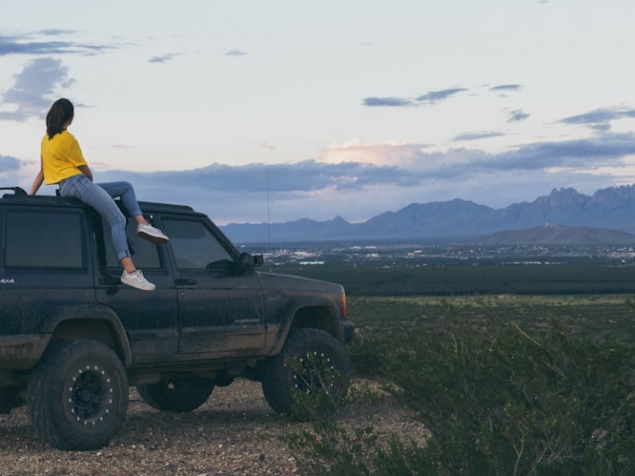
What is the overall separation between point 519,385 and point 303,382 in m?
3.89

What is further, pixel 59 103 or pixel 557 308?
pixel 557 308

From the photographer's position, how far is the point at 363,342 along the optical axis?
50.3ft

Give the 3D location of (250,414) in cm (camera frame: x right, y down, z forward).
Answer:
(-79, 207, 1145)

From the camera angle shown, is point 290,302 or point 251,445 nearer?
point 251,445

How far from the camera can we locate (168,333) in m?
9.70

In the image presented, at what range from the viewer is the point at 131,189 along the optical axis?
9528 mm

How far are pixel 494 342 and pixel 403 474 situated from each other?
1.65 metres

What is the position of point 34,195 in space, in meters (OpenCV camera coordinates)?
(-2.69, -0.41, 9.29)

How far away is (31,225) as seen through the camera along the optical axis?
8.91 m

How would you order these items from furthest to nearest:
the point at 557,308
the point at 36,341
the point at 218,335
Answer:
the point at 557,308
the point at 218,335
the point at 36,341

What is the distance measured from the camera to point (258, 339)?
10577 millimetres

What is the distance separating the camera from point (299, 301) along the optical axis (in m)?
11.0

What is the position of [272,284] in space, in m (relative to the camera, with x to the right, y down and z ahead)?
(-0.50, 0.52, 10.78)

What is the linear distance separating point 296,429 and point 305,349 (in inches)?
55.3

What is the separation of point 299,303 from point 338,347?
0.74 m

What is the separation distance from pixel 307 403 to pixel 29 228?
316 cm

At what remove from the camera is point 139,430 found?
402 inches

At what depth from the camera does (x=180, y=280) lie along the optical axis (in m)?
9.89

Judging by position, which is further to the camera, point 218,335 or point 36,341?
point 218,335

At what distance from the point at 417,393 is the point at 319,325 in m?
3.57

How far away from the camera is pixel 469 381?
7781mm

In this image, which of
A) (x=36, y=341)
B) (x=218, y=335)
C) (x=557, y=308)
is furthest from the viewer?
(x=557, y=308)
